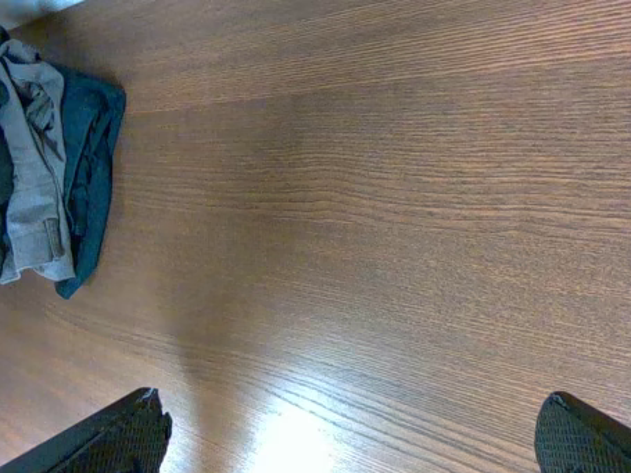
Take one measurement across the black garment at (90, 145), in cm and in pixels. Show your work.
Actual size ≈ 23.0 cm
Edge pixels: (90, 76), (90, 273)
Size in the image = 273 - 76 = 197 px
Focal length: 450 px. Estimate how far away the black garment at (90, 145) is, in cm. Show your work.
Depth = focal length * actual size / size in the image = 450 * 23.0 / 197 = 52.5 cm
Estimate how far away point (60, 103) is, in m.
0.490
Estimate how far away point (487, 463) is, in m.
0.298
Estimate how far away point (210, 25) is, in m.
0.436
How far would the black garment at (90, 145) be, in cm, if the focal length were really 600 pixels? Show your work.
Depth = focal length * actual size / size in the image = 600 * 23.0 / 197 = 70.1 cm
